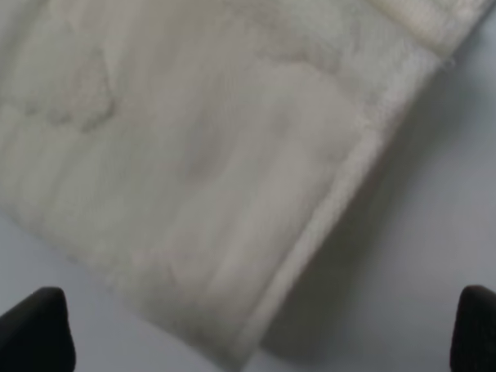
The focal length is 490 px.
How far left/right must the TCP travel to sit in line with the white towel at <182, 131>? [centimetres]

left 2.1 centimetres

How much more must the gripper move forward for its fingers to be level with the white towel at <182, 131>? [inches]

1.4 inches

